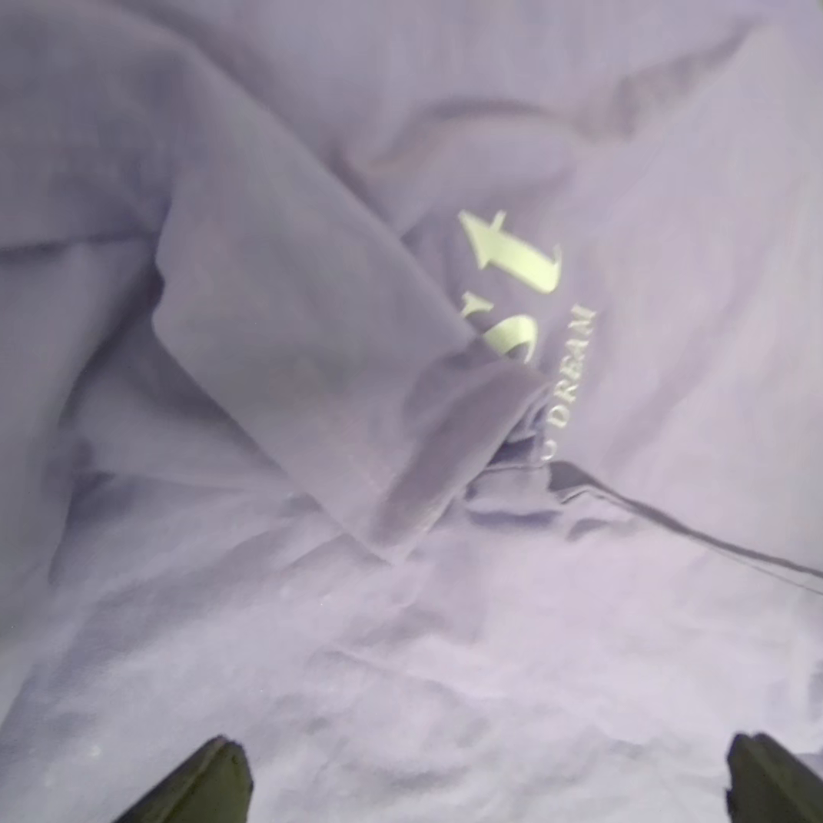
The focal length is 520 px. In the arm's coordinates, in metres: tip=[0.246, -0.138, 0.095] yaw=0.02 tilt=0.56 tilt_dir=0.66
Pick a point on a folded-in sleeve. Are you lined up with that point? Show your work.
Folded-in sleeve: pixel (360, 399)
Where the gripper would land: (367, 593)
Gap right in the image ≈ -0.001 m
Gap up in the image ≈ 0.060 m
Image right, in the arm's axes = (cos(yaw), sin(yaw)) = (cos(0.02), sin(0.02)) = (1.000, 0.020)
Image up, in the arm's axes = (-sin(yaw), cos(yaw)) = (-0.020, 1.000)
Move = gap right × image right + gap up × image up = -0.001 × (1.000, 0.020) + 0.060 × (-0.020, 1.000) = (-0.002, 0.060) m
New position = tip + move = (0.246, -0.138) + (-0.002, 0.060) = (0.244, -0.078) m
Length of the move = √((-0.002)² + 0.060²) = 0.060 m
Lined up (within 0.02 m)? 0.060 ≥ 0.02, so no
